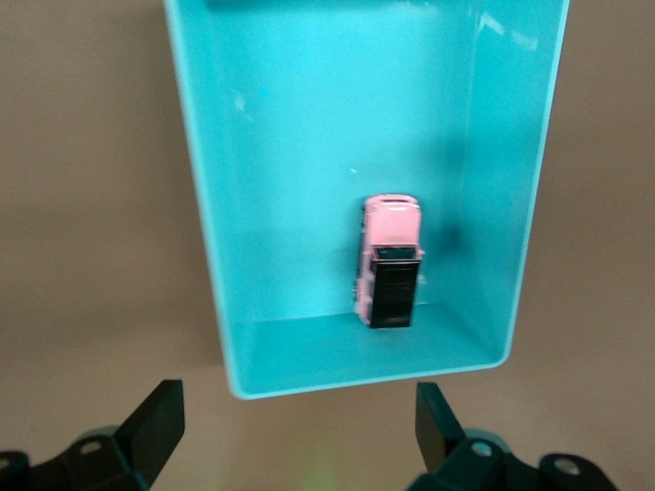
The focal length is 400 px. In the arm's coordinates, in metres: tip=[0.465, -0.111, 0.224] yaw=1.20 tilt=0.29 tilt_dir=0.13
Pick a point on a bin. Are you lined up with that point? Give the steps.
Bin: pixel (287, 225)
Where the gripper would land: (281, 223)
Offset right in the image ≈ 0.005 m
Offset up in the image ≈ -0.004 m
Image right, in the arm's axes = (cos(yaw), sin(yaw)) = (cos(1.20), sin(1.20)) = (0.362, 0.932)
Image up, in the arm's axes = (-sin(yaw), cos(yaw)) = (-0.932, 0.362)
Move = offset right × image right + offset up × image up = 0.005 × (0.362, 0.932) + (-0.004) × (-0.932, 0.362) = (0.006, 0.003) m
Goal = tip + move = (0.465, -0.111) + (0.006, 0.003) = (0.471, -0.108) m
Length of the move = √(0.006² + 0.003²) = 0.007 m
Lined up (within 0.02 m)? 0.007 < 0.02, so yes
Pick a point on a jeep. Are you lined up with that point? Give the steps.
Jeep: pixel (389, 261)
Where the gripper would land: (281, 223)
Offset right in the image ≈ 0.094 m
Offset up in the image ≈ -0.028 m
Image right, in the arm's axes = (cos(yaw), sin(yaw)) = (cos(1.20), sin(1.20)) = (0.362, 0.932)
Image up, in the arm's axes = (-sin(yaw), cos(yaw)) = (-0.932, 0.362)
Move = offset right × image right + offset up × image up = 0.094 × (0.362, 0.932) + (-0.028) × (-0.932, 0.362) = (0.060, 0.077) m
Goal = tip + move = (0.465, -0.111) + (0.060, 0.077) = (0.525, -0.034) m
Length of the move = √(0.060² + 0.077²) = 0.098 m
Lined up (within 0.02 m)? 0.098 ≥ 0.02, so no
